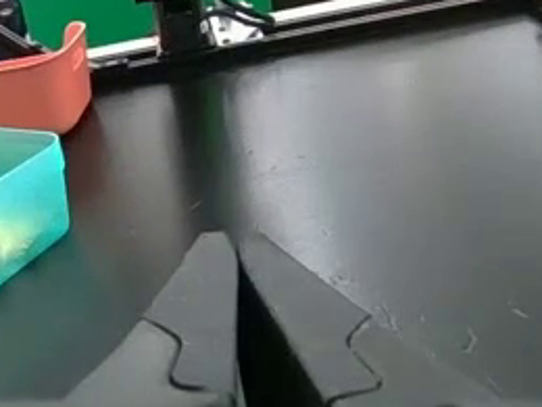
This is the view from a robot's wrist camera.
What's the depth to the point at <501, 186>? approx. 44.4 cm
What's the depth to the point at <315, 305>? approx. 8.2 cm
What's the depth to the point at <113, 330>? approx. 36.3 cm
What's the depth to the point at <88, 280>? approx. 40.7 cm
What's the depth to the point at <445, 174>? approx. 46.8 cm
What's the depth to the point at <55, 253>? approx. 44.0 cm
